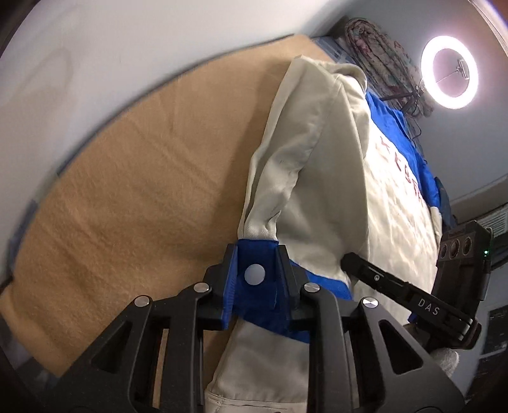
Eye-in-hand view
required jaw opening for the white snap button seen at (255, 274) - 1.3cm
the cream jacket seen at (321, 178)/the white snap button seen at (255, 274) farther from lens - the cream jacket
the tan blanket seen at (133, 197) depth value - 10.2cm
